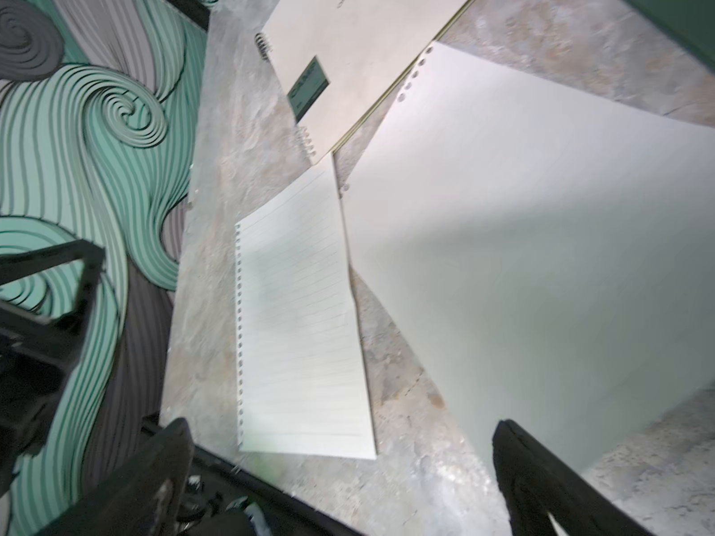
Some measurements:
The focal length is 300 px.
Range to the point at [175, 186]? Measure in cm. It's roughly 55 centimeters from the lens.
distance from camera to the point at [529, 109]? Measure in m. I'd estimate 0.20 meters.
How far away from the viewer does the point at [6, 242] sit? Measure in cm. Roughly 36 centimeters.
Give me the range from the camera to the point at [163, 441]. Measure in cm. About 8 centimeters.
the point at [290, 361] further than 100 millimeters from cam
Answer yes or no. Yes.
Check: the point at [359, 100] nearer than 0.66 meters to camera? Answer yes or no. Yes.
